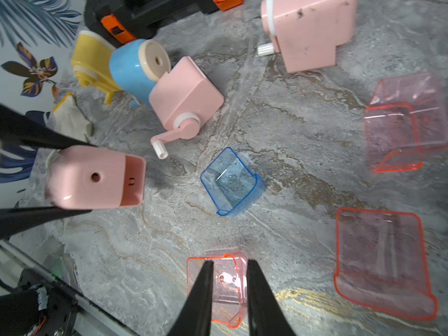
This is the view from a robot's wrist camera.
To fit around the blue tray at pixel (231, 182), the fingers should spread 0.074 m.
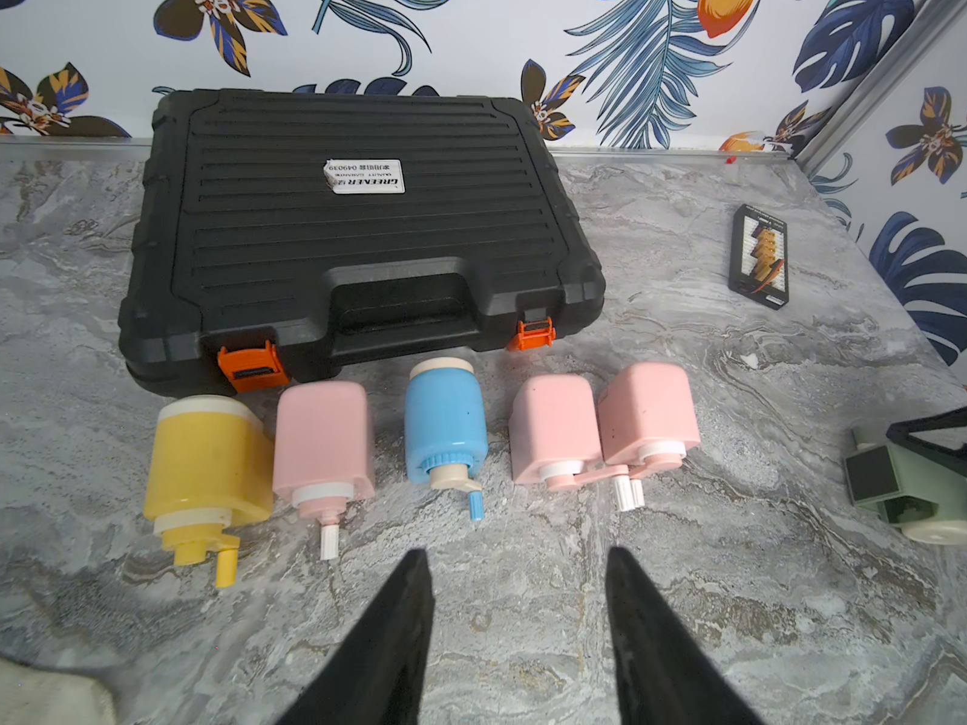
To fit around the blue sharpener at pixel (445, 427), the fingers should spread 0.055 m.
